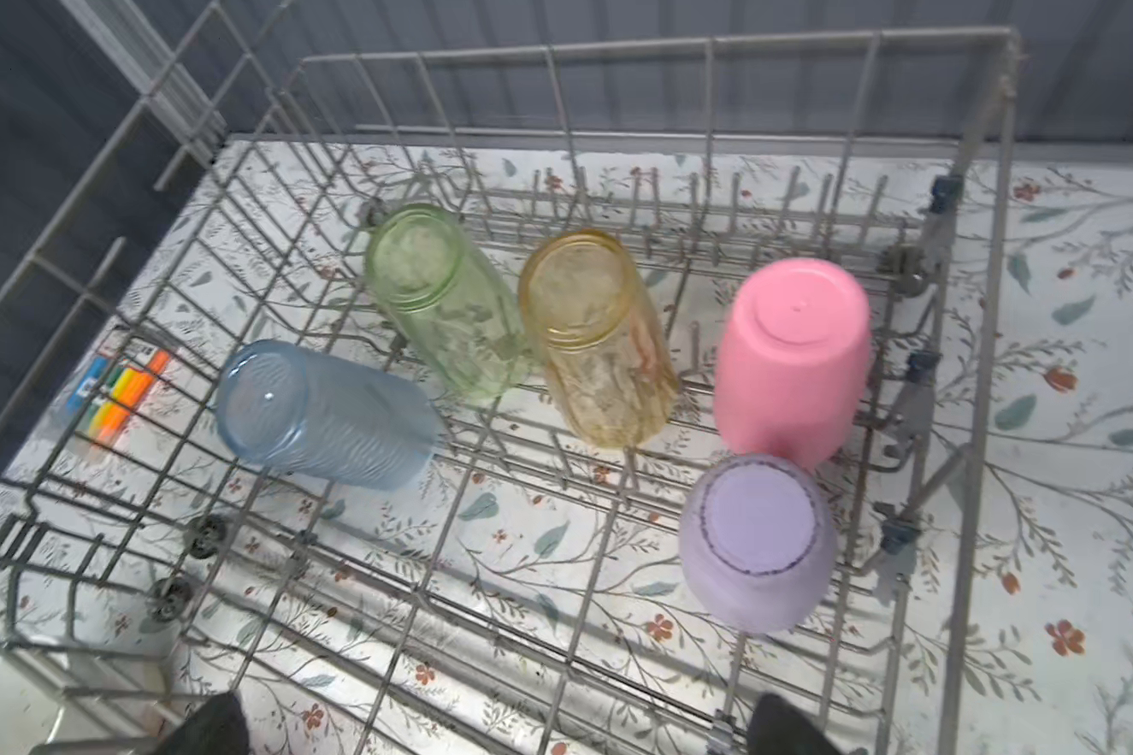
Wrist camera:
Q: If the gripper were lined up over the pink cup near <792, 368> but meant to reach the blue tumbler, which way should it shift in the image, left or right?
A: Left.
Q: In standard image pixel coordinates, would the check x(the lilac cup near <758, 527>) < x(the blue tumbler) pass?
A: No.
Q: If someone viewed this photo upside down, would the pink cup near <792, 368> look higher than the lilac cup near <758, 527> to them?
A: No.
